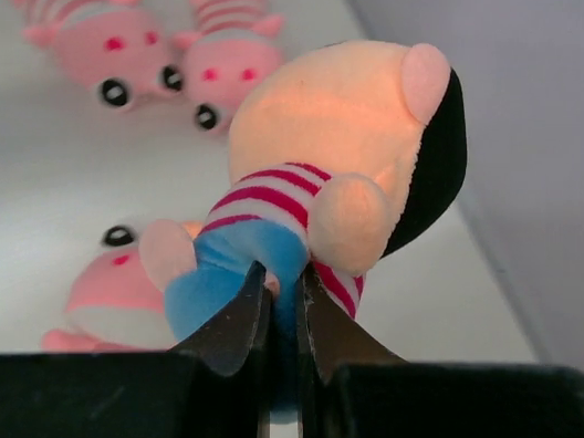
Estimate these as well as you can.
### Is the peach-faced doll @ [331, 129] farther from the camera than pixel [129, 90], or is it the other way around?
pixel [129, 90]

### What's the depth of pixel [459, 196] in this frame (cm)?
approximately 57.4 cm

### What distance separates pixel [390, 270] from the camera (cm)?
approximately 52.0 cm

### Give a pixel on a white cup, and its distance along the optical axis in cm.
not found

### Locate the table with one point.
[21, 174]

